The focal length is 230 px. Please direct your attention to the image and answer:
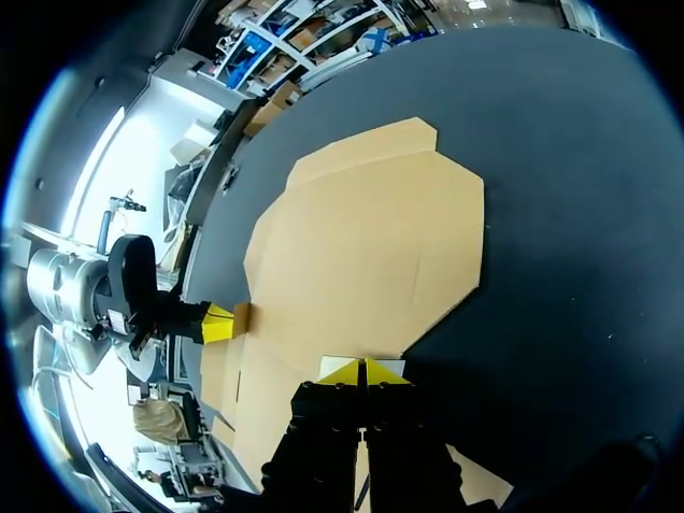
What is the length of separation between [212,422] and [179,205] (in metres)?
2.833

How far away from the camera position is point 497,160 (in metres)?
0.107

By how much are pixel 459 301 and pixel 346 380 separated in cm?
6.5

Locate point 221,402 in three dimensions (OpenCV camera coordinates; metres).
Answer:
(-0.175, 0.198, 0.235)

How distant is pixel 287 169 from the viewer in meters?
0.297

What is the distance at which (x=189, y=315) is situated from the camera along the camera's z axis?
0.605 feet

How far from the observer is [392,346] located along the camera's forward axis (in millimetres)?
117

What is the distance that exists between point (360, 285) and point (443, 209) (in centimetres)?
7.1

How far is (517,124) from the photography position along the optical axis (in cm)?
10.0

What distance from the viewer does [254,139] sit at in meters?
0.573

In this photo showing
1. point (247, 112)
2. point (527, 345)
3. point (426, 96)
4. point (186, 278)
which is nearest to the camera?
point (527, 345)

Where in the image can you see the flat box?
(364, 246)

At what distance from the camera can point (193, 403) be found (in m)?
1.627

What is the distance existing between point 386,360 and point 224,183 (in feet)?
2.044

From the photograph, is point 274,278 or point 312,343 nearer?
point 312,343

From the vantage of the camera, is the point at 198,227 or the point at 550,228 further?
the point at 198,227

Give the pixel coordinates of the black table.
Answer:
[557,214]

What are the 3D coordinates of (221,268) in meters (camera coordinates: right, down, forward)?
(-0.219, 0.017, 0.367)

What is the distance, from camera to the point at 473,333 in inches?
3.58
